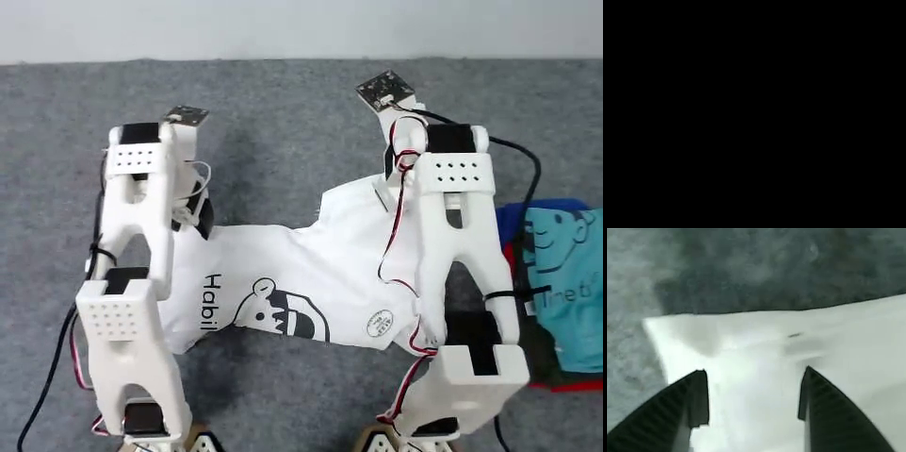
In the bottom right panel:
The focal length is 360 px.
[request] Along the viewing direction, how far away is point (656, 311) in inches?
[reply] 5.5 in from the camera.
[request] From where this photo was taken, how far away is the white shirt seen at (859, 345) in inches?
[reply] About 6.2 in.
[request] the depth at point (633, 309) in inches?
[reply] About 5.5 in.
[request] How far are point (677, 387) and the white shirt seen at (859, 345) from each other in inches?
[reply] About 3.2 in.
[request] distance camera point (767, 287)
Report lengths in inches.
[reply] It's 5.5 in away.
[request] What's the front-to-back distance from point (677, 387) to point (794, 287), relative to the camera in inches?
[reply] Depth difference is 0.9 in.
